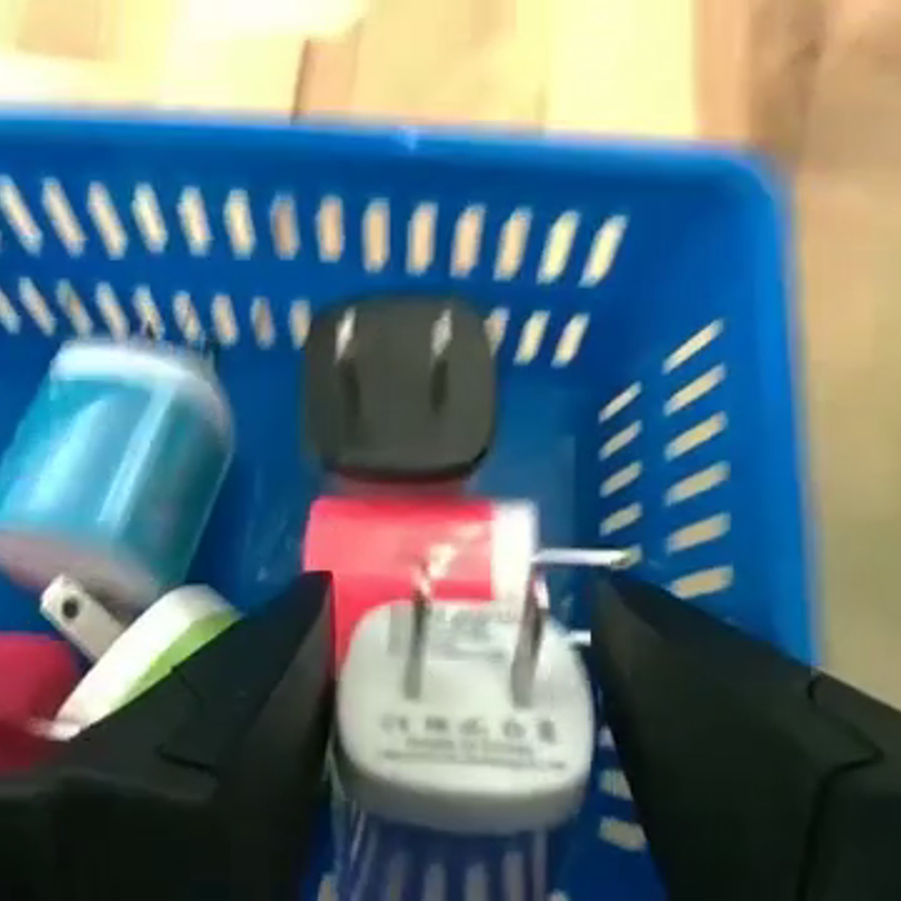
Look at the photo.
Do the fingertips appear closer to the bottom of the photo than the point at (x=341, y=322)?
yes
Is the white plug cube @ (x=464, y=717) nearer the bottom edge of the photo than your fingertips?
yes
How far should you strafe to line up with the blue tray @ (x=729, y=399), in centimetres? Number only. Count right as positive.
3
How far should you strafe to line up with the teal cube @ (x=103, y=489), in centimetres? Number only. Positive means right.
-5
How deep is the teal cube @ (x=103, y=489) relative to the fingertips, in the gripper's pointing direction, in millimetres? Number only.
12
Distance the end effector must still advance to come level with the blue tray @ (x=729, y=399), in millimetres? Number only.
9
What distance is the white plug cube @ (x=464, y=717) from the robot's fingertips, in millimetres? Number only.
23
